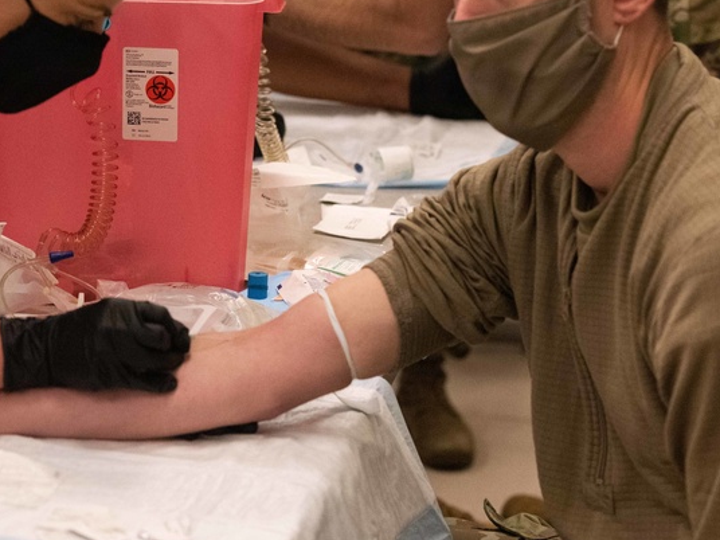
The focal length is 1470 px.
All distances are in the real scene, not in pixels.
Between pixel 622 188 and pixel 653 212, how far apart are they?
0.05m

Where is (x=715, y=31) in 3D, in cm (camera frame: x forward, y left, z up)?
(292, -69, 47)

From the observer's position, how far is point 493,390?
3.57 m

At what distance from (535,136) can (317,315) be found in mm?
300

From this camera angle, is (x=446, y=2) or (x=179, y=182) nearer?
(x=179, y=182)

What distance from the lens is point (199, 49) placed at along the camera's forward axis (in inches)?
69.1

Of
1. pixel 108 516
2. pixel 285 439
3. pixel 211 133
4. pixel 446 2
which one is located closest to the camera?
pixel 108 516

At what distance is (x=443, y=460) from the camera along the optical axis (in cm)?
315

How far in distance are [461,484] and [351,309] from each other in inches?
62.3

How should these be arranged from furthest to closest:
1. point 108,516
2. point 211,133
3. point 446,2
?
point 446,2, point 211,133, point 108,516

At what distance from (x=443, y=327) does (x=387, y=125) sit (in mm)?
1295

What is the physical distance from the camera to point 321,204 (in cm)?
232

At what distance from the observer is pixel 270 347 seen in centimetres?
153

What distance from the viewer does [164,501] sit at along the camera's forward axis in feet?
4.17

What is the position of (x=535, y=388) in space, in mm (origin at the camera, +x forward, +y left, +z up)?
(1565, -184, -125)

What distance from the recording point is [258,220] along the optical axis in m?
2.10

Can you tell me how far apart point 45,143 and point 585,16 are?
0.73 metres

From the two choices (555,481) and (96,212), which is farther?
(96,212)

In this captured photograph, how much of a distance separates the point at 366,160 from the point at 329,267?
59cm

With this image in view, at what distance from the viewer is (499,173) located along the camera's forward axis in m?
1.62

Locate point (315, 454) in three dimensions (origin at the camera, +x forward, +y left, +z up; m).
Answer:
(1.41, 0.04, -0.18)

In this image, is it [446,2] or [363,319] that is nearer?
[363,319]

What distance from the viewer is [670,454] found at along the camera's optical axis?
4.44 feet
